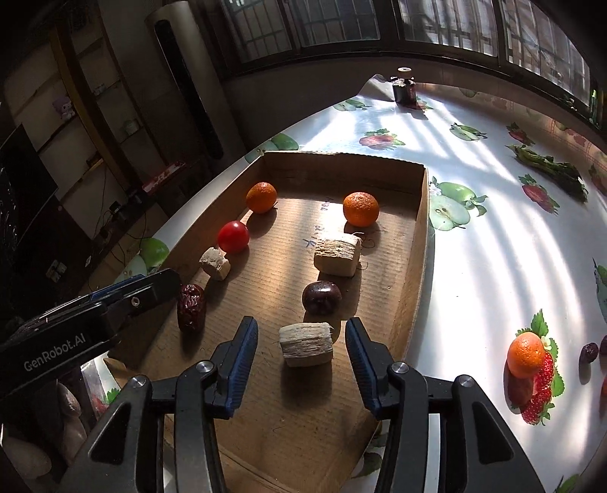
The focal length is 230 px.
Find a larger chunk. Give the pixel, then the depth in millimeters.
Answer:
[337,254], 162 millimeters

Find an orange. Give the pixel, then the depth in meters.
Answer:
(360, 209), 0.193 meters

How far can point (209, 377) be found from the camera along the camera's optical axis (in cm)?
7.0

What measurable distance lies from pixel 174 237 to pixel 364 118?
0.405 meters

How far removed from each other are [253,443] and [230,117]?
2.003 m

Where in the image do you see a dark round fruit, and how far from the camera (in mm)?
[321, 298], 153 mm

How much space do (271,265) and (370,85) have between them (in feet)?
1.837

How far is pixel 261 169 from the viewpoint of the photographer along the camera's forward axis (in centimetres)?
28.3

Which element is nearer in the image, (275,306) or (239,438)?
(239,438)

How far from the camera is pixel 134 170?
1.383m

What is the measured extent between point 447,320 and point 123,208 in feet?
6.219

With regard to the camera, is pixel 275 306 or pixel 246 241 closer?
pixel 275 306

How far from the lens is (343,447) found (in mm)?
108

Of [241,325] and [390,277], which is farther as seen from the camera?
[390,277]

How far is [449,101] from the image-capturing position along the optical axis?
384mm

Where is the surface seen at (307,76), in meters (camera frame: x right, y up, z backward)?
(0.047, 1.163, -1.121)

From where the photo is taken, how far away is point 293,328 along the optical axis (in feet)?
0.453

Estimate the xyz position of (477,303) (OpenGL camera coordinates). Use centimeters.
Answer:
(13.8, -3.2, -14.0)

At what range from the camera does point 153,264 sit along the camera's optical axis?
24.1 cm

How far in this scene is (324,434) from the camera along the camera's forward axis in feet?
0.380
